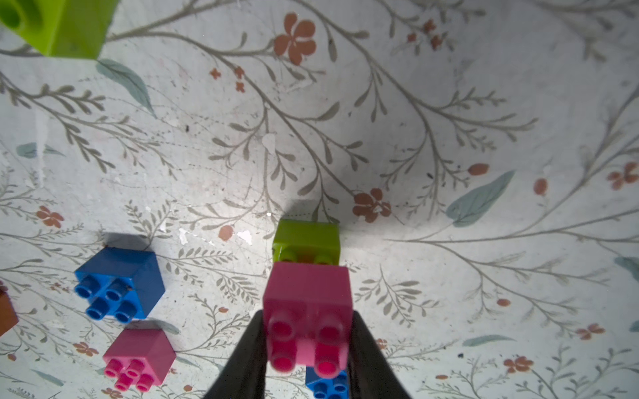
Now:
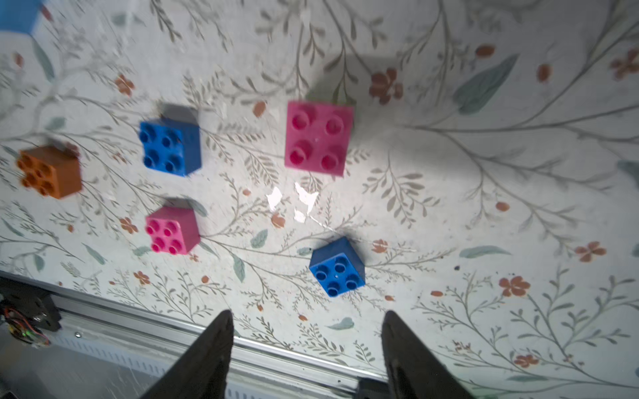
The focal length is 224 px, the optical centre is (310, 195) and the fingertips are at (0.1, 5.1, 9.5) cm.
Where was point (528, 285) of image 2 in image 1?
[531, 362]
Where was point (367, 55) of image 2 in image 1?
[347, 177]
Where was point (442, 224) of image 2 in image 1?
[442, 321]
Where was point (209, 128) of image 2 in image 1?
[168, 254]
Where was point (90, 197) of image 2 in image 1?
[30, 327]
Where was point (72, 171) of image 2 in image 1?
[4, 306]
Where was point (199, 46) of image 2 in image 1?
[140, 175]
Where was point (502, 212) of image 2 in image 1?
[503, 307]
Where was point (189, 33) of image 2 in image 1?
[124, 162]
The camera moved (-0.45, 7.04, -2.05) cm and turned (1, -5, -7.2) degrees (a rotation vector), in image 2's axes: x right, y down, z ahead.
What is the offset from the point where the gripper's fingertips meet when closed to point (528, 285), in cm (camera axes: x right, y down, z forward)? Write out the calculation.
In image 1: (531, 362)
Lens distortion: small
With the camera's turn undone = (531, 362) rotated by (-1, 5, 7.2) degrees = (551, 415)
Parallax in y = 415 - 285 = 130 px
Pixels from centre = 415 - 195 = 220 px
Depth = (focal length * move down - pixels from centre * move ahead) / parallax = (224 * 7.04 - 220 * (-2.05)) / 130 = (1576.96 - (-451)) / 130 = 2027.96 / 130 = 15.6 cm
Right of the camera ≈ 15.2 cm
Down from the camera ≈ 5.9 cm
Offset = (right, down, depth) - fingertips = (15.2, 5.9, 15.6) - (0.1, 5.1, 9.5) = (15.1, 0.8, 6.1) cm
Between the fingers? no
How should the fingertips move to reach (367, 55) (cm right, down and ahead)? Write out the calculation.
In image 1: (347, 177)
Lens distortion: small
With the camera's turn undone = (347, 177) rotated by (-1, 5, 7.2) degrees = (369, 187)
Parallax in y = 187 - 55 = 132 px
Pixels from centre = 187 - 195 = -8 px
Depth = (focal length * move down - pixels from centre * move ahead) / parallax = (224 * 7.04 - (-8) * (-2.05)) / 132 = (1576.96 - 16.4) / 132 = 1560.56 / 132 = 11.8 cm
Right of the camera ≈ 3.0 cm
Down from the camera ≈ -6.9 cm
Offset = (right, down, depth) - fingertips = (3.0, -6.9, 11.8) - (0.1, 5.1, 9.5) = (2.9, -12.0, 2.3) cm
Between the fingers? no
